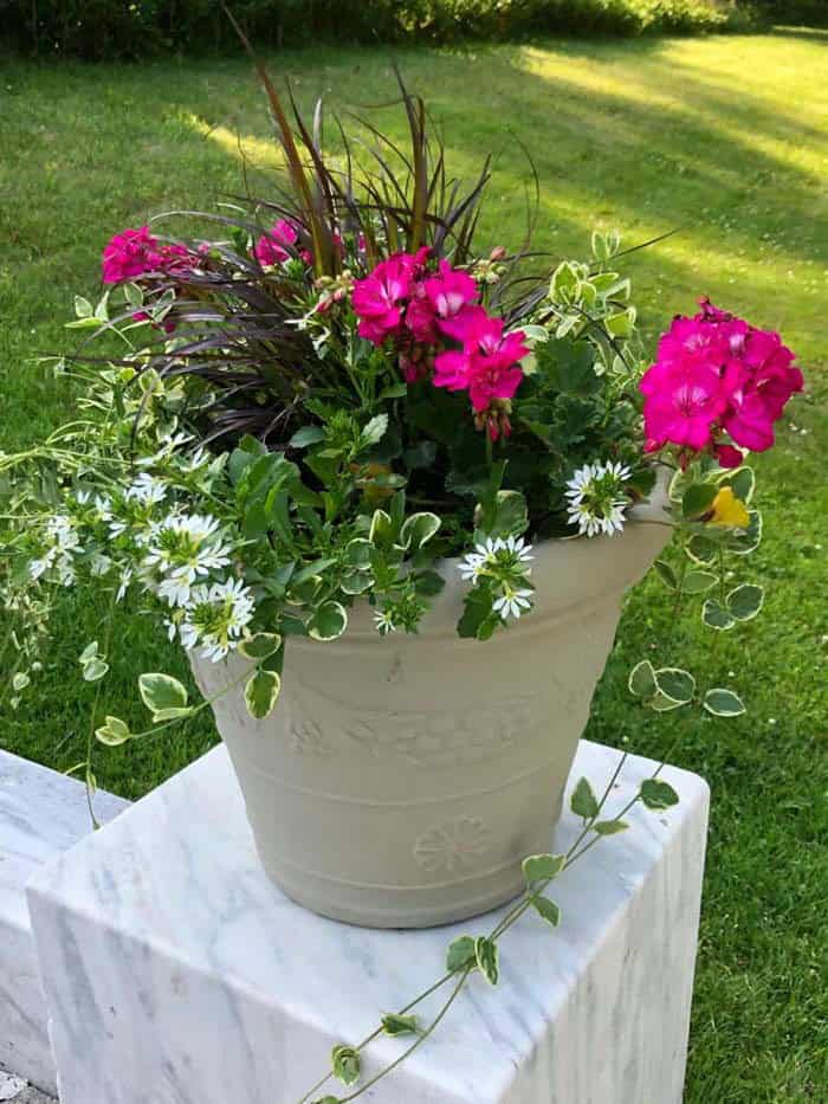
What is the longest measurement of the embossed flower medallion? Answer in meters. Number only.
=> 0.07
the depth at the trailing vine stem at (492, 937)? Answer in meters. Number only.
=> 1.48
I need the width of the pink geranium flower at (717, 386). Answer in meters. Number only.
=> 0.12
length the pink geranium blossom cluster at (440, 331) please
Answer in meters. Number only.
=> 0.14
So how long's the tan ceramic planter? Answer in meters. Number only.
=> 0.42
